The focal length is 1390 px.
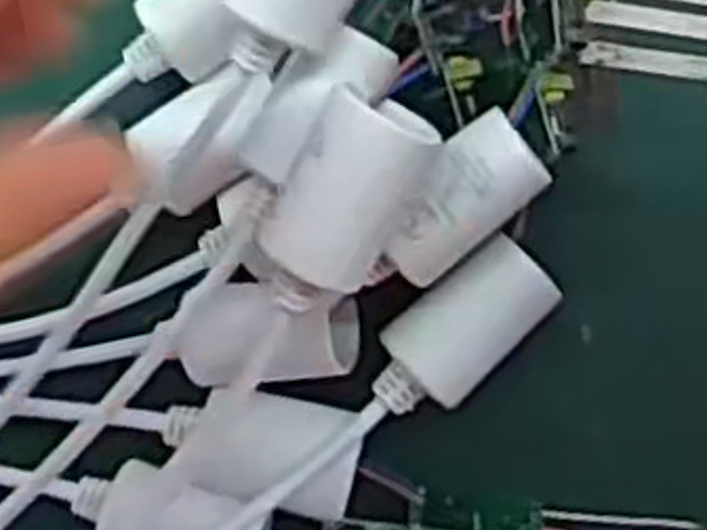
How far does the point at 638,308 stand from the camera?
1.256 feet

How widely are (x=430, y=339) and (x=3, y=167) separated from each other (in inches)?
5.46

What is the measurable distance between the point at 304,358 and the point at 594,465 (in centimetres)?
8.7

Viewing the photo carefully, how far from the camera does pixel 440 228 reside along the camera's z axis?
1.104ft

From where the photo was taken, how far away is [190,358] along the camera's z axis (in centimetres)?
37.2

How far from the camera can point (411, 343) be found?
0.36m

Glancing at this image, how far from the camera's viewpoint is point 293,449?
37.5 cm

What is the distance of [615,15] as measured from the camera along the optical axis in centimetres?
37.6

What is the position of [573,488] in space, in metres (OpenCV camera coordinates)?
(0.061, 0.062, 0.387)

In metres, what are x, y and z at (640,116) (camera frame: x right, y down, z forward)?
(0.078, -0.040, 0.375)

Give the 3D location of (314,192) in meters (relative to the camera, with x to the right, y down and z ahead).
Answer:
(-0.009, -0.017, 0.319)

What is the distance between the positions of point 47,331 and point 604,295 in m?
0.15

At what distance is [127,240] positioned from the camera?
36.8 cm

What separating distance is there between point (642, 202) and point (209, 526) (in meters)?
0.15

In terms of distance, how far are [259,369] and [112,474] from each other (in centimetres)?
5.3

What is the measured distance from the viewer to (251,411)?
37.4cm

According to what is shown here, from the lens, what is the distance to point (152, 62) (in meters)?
0.38
